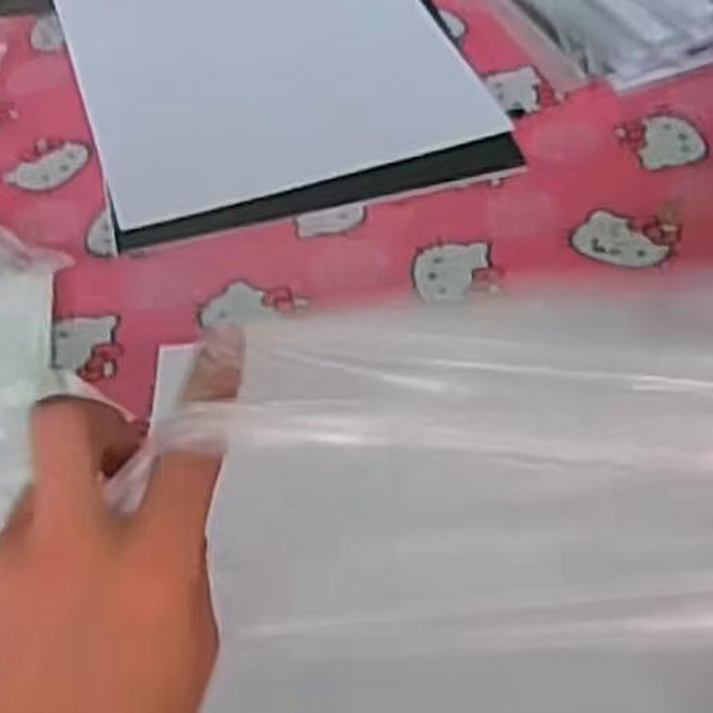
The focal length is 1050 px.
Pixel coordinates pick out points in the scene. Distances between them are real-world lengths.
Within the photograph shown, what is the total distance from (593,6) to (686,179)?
0.277 m

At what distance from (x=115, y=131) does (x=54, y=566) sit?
0.877 m

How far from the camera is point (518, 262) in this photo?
2.981 feet

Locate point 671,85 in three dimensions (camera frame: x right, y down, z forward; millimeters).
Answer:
(312, -263, 1080)

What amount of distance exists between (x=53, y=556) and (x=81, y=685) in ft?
0.127

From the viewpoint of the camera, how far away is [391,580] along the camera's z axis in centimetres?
62.5

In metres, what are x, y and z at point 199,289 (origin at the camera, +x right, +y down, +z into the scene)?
(-0.135, -0.054, 0.913)

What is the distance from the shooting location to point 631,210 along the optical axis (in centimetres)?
94.2

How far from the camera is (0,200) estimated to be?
104.0 centimetres

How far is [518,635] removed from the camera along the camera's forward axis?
2.005 ft

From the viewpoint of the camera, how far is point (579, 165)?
0.997 metres

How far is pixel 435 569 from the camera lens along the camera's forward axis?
624mm

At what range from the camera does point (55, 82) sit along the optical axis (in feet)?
3.857

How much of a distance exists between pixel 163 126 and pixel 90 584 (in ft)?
2.895

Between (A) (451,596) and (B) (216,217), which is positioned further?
(B) (216,217)

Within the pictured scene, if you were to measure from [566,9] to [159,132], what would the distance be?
44.5cm

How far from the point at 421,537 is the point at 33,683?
0.367 metres

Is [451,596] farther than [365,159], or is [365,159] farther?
[365,159]

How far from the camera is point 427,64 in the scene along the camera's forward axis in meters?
1.142

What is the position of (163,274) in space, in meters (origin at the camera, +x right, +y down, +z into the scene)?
(-0.169, -0.069, 0.933)
